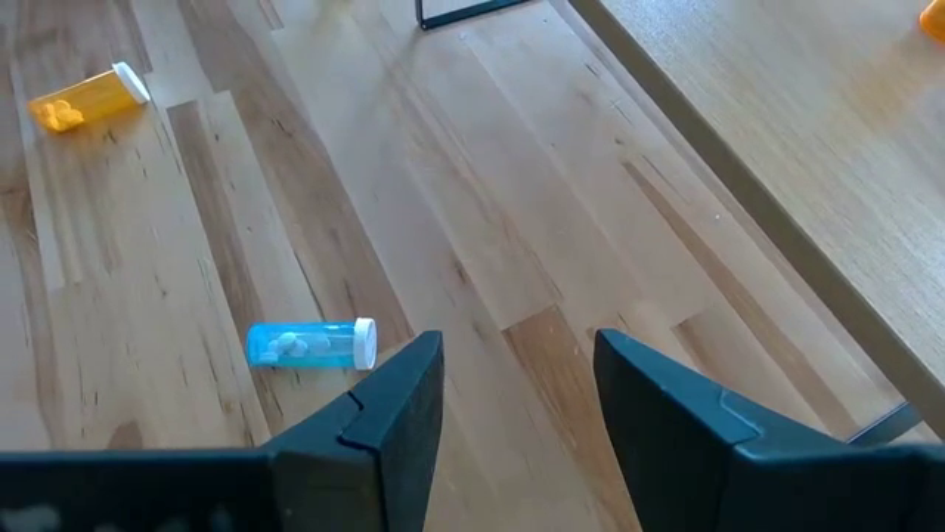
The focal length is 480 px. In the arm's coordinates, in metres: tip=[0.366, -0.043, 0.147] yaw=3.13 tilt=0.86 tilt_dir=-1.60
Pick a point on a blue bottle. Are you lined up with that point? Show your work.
Blue bottle: pixel (312, 343)
Going straight down, the gripper lands at: (494, 447)
Gap right in the image ≈ -0.096 m
Gap up in the image ≈ 0.047 m
Image right, in the arm's axes = (cos(yaw), sin(yaw)) = (cos(3.13), sin(3.13)) = (-1.000, 0.012)
Image up, in the arm's axes = (-sin(yaw), cos(yaw)) = (-0.012, -1.000)
Move = gap right · image right + gap up · image up = -0.096 · (-1.000, 0.012) + 0.047 · (-0.012, -1.000) = (0.095, -0.048) m
Goal = tip + move = (0.366, -0.043) + (0.095, -0.048) = (0.461, -0.091) m
Length of the move = √(0.095² + (-0.048)²) = 0.106 m
Lined up (within 0.02 m)? 0.106 ≥ 0.02, so no
